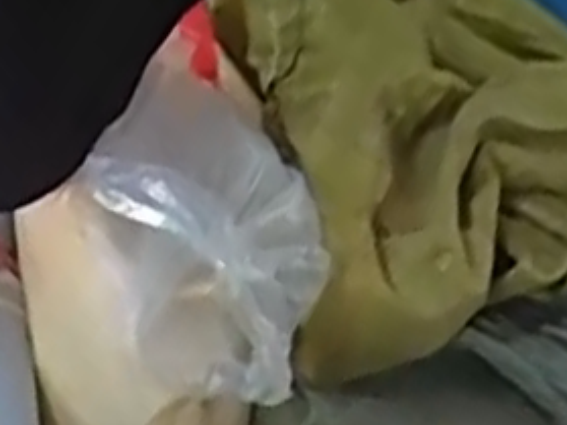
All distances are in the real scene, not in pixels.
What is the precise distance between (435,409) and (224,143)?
0.17 m

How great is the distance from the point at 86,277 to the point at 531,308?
22.4 centimetres

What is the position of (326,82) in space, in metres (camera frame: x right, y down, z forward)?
(0.018, -0.055, 0.541)

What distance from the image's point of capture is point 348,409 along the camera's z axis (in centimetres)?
59.4

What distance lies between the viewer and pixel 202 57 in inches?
23.44

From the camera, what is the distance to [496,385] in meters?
0.60

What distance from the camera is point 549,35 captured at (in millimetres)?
690

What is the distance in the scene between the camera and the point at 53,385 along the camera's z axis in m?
0.57

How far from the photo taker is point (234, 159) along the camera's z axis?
1.674 feet

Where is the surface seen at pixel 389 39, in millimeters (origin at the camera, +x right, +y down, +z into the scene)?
(46, -75, 566)

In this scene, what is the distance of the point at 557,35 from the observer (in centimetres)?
69.4

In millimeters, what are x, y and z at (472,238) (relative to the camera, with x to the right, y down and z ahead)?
(82, 12, 566)

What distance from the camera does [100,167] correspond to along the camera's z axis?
47.6 cm

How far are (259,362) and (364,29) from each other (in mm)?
155

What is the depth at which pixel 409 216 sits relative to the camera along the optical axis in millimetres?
552

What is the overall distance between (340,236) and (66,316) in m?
0.13
